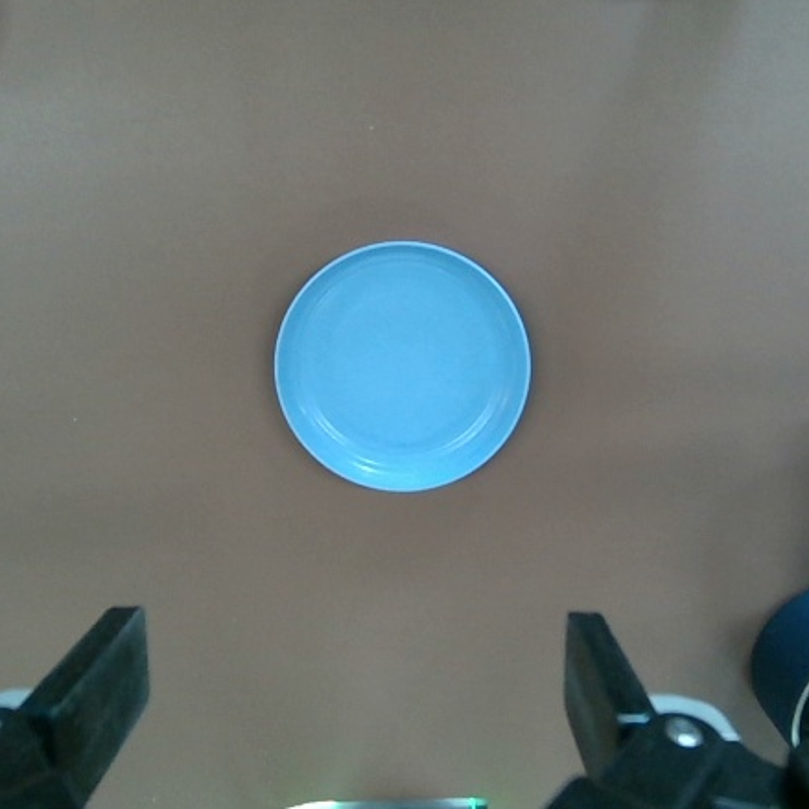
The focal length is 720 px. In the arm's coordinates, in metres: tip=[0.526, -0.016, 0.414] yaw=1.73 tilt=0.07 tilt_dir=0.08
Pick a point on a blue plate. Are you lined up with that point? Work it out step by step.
Blue plate: at (402, 362)
Where the gripper would land: (394, 347)
Error right in the image ≈ 0.007 m
Error up in the image ≈ -0.011 m
Image right, in the arm's axes = (cos(yaw), sin(yaw)) = (cos(1.73), sin(1.73)) = (-0.159, 0.987)
Image up, in the arm's axes = (-sin(yaw), cos(yaw)) = (-0.987, -0.159)
Move = error right × image right + error up × image up = 0.007 × (-0.159, 0.987) + (-0.011) × (-0.987, -0.159) = (0.010, 0.009) m
Goal = tip + move = (0.526, -0.016) + (0.010, 0.009) = (0.536, -0.007) m
Distance to move = √(0.010² + 0.009²) = 0.013 m
Lined up (within 0.02 m)? 0.013 < 0.02, so yes
